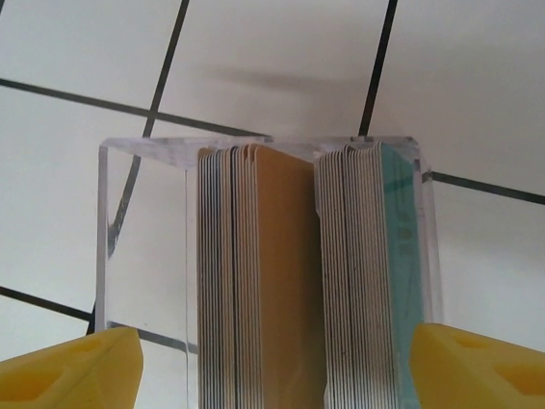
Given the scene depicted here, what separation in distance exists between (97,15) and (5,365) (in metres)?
0.181

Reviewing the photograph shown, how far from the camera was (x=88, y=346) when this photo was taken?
0.078 m

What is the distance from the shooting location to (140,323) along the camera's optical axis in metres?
0.171

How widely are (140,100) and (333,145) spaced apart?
0.096 m

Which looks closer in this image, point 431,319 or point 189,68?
point 431,319

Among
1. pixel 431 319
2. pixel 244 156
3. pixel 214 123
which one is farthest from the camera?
pixel 214 123

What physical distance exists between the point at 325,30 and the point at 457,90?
6.7 cm

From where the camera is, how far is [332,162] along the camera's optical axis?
0.371ft

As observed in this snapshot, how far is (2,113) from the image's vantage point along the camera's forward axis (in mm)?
190

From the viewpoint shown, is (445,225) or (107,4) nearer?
(445,225)

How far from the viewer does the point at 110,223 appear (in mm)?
178

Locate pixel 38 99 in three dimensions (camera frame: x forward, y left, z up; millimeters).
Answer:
(189, 118, 53)

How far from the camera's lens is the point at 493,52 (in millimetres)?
172

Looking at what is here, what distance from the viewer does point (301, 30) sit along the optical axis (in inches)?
7.14

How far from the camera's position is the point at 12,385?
69 millimetres

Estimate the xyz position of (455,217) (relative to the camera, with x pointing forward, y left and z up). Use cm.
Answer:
(16.5, -7.9, -0.6)

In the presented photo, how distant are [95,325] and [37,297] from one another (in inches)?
1.28

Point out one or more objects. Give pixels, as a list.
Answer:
- credit cards [286, 278]
- clear case [146, 260]
